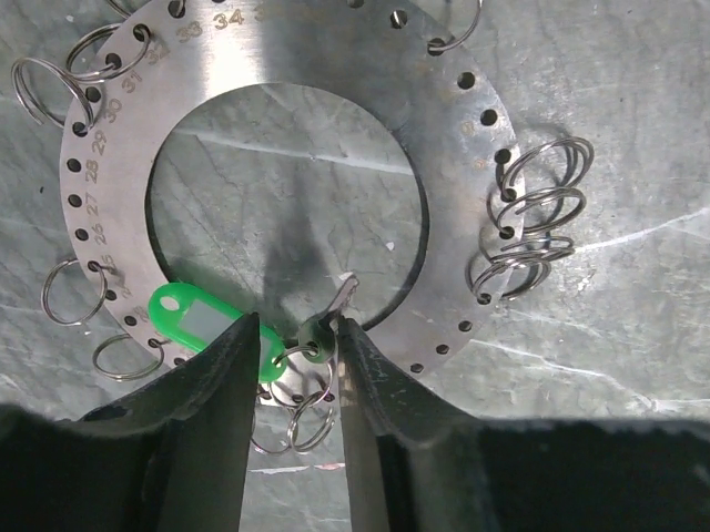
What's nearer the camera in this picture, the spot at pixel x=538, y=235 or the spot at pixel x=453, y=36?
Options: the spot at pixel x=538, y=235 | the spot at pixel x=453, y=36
the spot at pixel x=453, y=36
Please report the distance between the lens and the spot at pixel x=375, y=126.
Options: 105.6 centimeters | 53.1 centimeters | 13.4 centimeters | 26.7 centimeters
13.4 centimeters
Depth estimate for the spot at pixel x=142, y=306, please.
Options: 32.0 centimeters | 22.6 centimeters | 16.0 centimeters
16.0 centimeters
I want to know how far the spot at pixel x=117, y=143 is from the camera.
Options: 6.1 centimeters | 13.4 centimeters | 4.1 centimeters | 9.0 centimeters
13.4 centimeters
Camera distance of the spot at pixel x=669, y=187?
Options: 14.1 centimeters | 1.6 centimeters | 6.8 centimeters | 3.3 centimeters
14.1 centimeters
